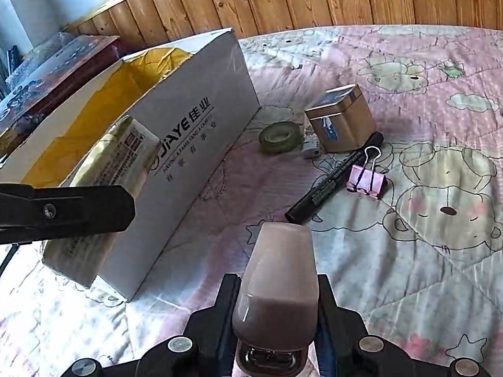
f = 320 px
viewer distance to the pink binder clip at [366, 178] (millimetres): 268
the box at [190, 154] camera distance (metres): 0.31
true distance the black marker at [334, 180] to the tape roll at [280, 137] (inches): 4
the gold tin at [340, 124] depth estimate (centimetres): 29
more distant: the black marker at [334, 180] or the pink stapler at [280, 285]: black marker
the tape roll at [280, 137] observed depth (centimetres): 35
